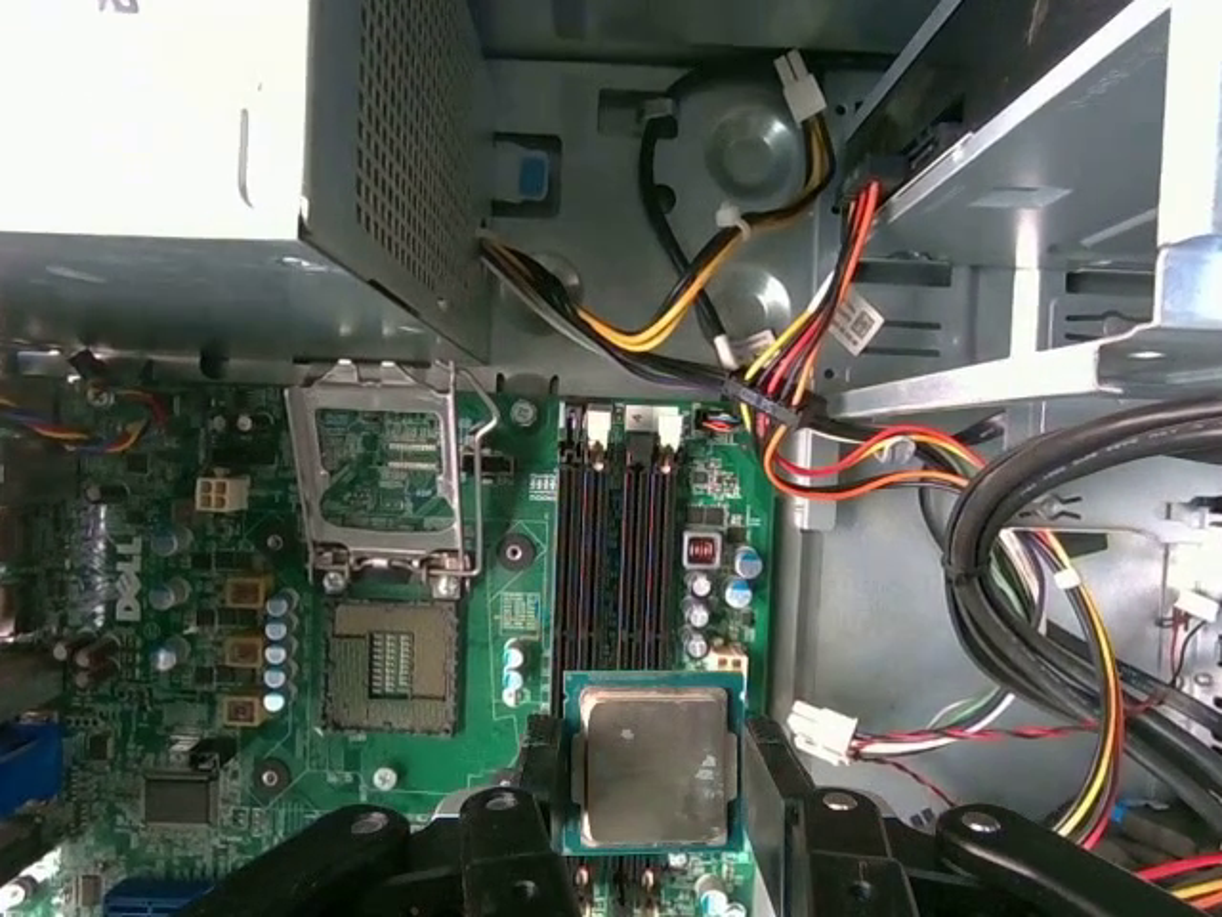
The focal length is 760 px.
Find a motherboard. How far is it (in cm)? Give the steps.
Location: (260, 682)
Edges: (54, 652), (766, 647)
Size in the image = √((766 − 54)² + (652 − 647)²) = 712 px
Physical size ≈ 21.7 cm
Depth = focal length × physical size ÷ size in the image = 760 × 21.7 ÷ 712 = 23.2 cm
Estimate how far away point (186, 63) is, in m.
0.09
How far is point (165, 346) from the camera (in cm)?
22.0
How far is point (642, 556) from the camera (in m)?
0.23
